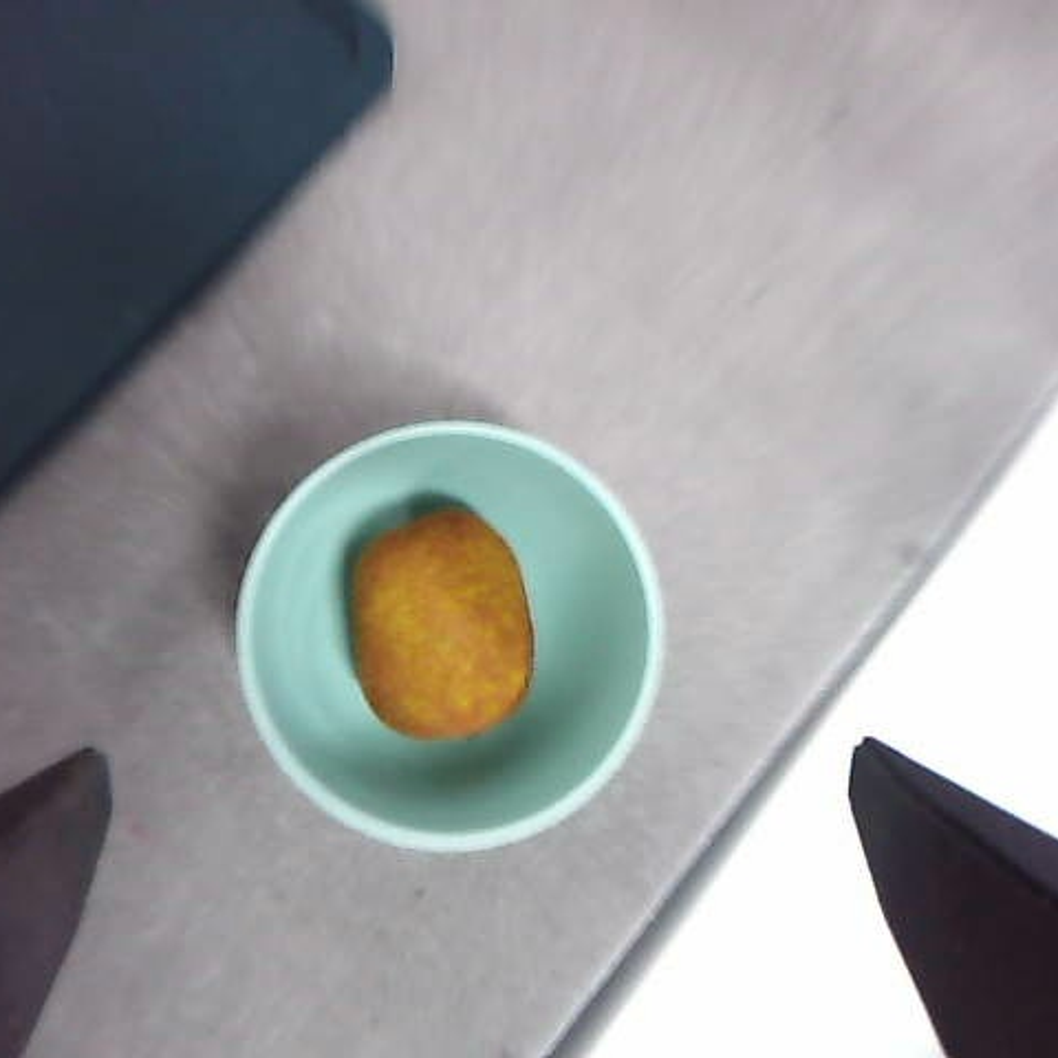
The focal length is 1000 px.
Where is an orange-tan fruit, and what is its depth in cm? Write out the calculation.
Location: (439, 620)
Edge pixels: (428, 512), (453, 738)
Apparent span = √((453 - 428)² + (738 - 512)²) = 227 px
Actual span ≈ 6.9 cm
Distance = focal length × actual span / apparent span = 1000 × 6.9 / 227 = 30.4 cm
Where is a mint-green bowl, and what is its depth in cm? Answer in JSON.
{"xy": [294, 664], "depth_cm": 30.7}
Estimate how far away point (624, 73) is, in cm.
37.1
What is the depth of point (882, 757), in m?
0.114
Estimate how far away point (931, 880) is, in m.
0.102
